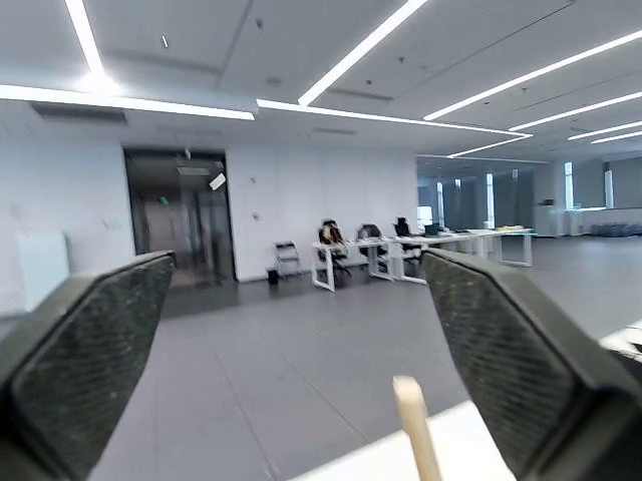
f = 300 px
[INFO] measured depth of the spot at pixel (x=628, y=402) (mm): 43
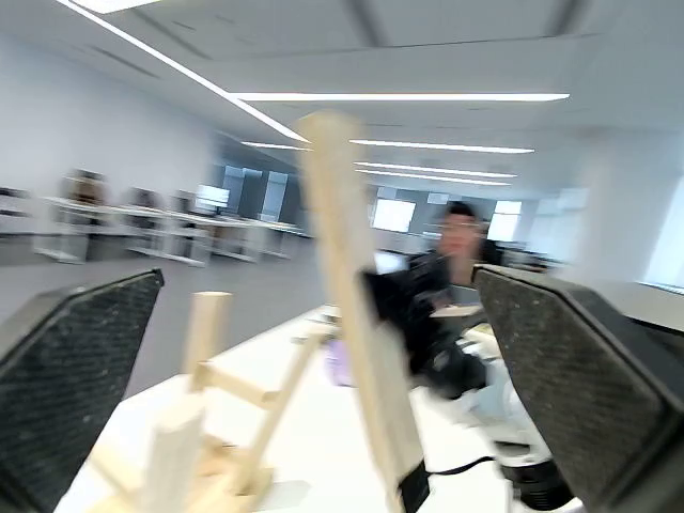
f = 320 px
[INFO] measured depth of the spot at pixel (x=252, y=475) (mm): 431
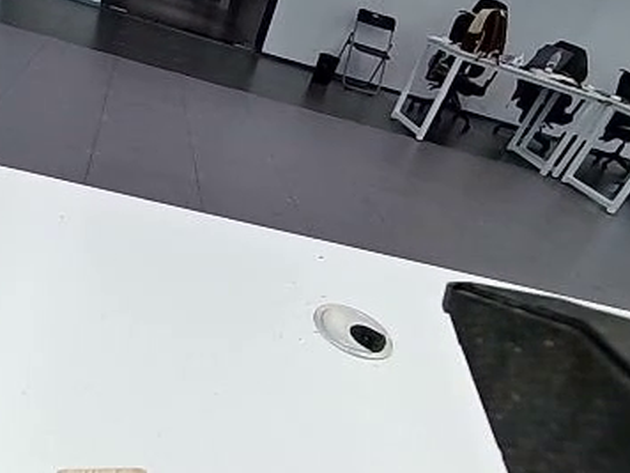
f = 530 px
[INFO] measured depth of the spot at pixel (x=103, y=259) (mm): 373
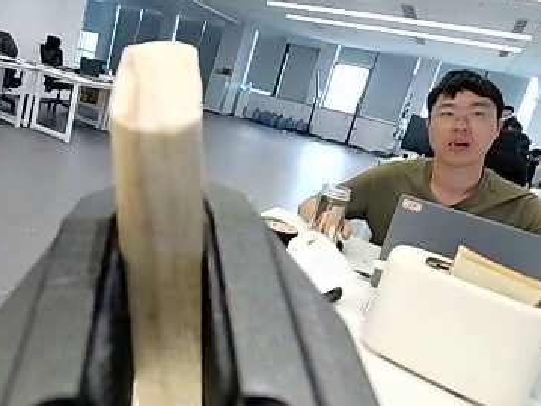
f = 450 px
[INFO] measured depth of the spot at pixel (x=326, y=227) (mm): 1012
